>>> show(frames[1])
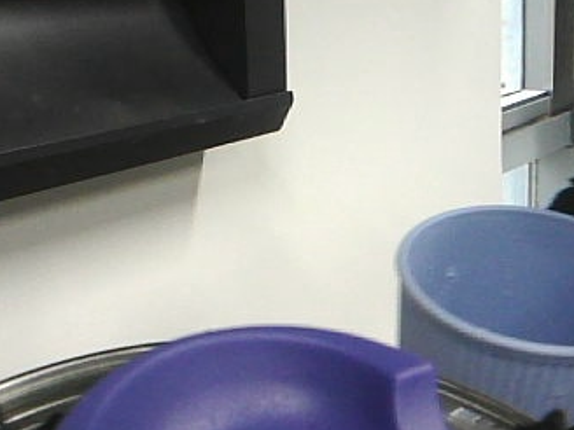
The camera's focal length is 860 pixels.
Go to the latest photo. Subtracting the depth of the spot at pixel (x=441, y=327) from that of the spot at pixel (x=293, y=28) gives 12.9 inches.
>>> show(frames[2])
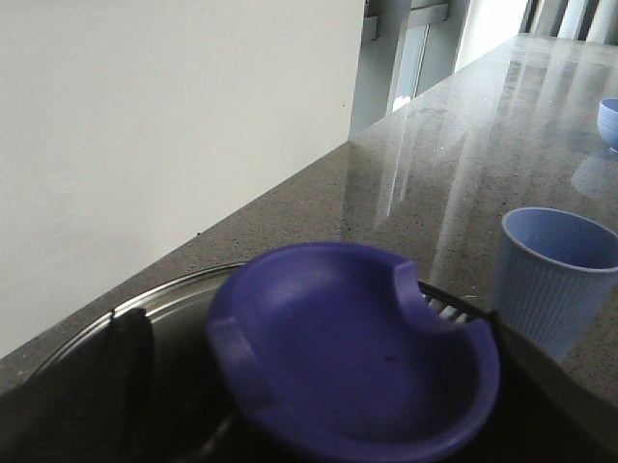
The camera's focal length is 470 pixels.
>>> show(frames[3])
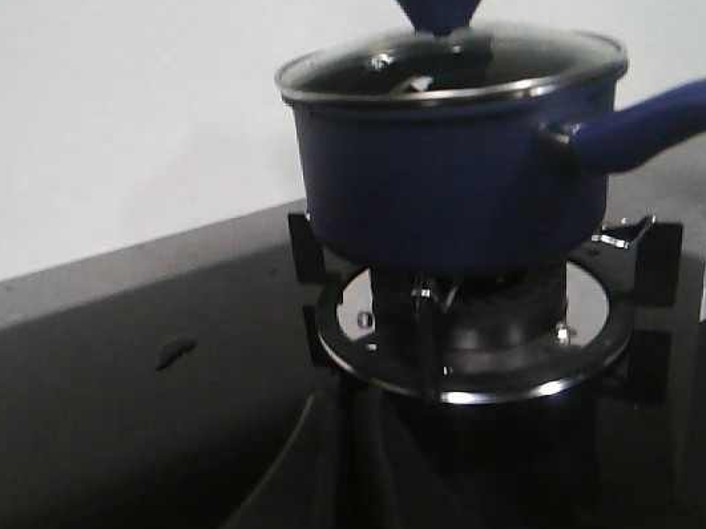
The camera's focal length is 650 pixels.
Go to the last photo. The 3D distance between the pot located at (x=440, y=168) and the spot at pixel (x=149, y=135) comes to 13.4 inches.
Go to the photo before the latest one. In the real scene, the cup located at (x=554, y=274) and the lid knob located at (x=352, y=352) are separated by 10.0 inches, point to point.
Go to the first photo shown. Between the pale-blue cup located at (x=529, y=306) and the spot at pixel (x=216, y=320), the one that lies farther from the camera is the spot at pixel (x=216, y=320).
